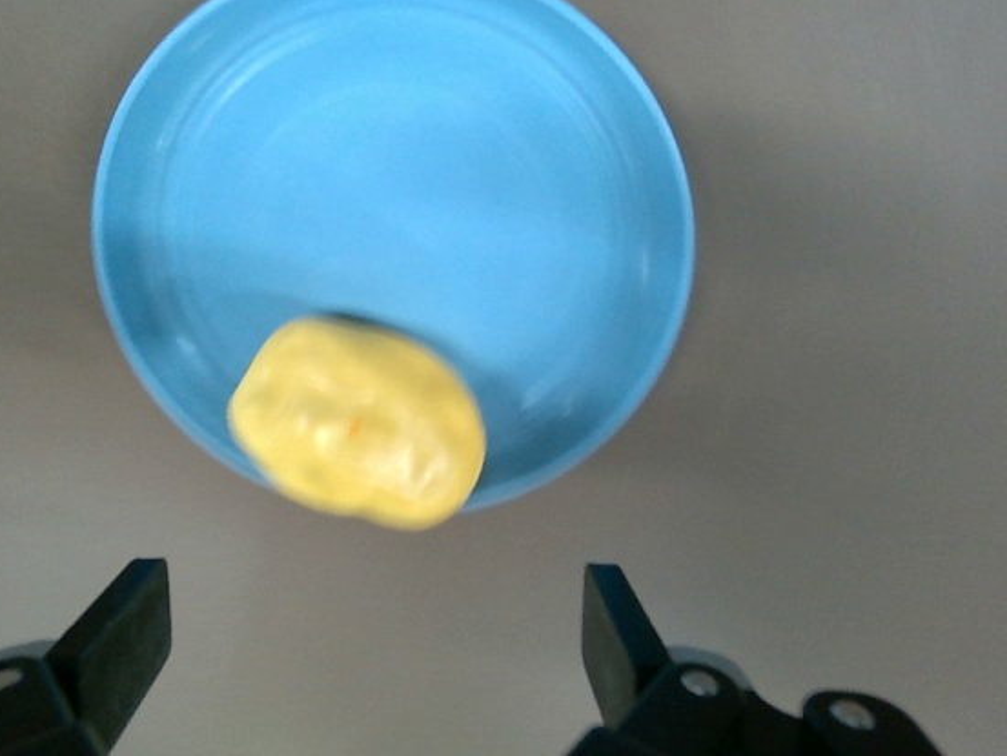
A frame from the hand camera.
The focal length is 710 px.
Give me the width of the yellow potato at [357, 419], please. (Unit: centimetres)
8.8 cm
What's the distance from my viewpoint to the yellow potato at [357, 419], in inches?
9.3 in
